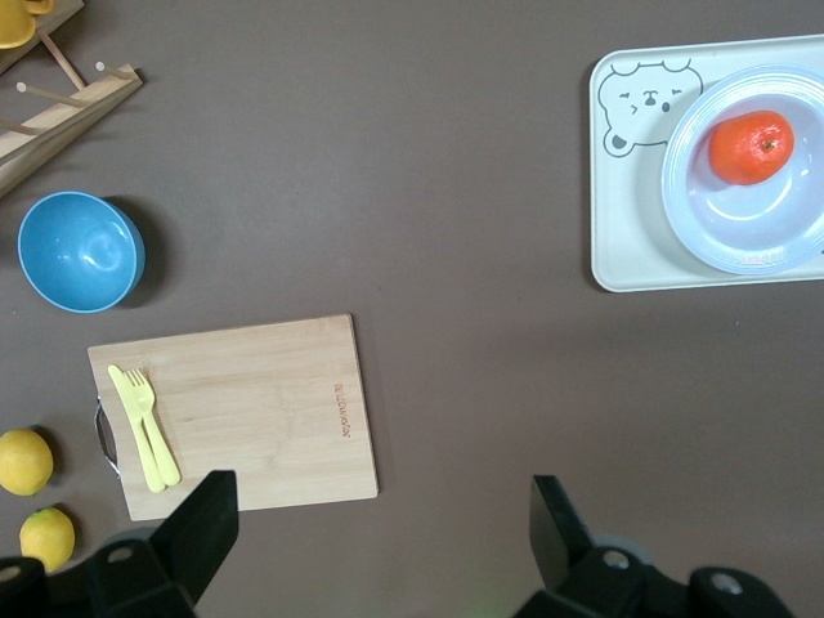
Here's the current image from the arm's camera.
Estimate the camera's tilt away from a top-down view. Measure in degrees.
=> 10°
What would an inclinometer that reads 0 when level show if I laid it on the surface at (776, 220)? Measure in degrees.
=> 1°
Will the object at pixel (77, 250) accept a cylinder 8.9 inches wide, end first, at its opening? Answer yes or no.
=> No
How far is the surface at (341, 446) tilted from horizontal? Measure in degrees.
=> 1°
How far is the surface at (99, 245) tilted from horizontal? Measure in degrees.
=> 5°
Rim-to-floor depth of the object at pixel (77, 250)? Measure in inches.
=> 1.5 inches
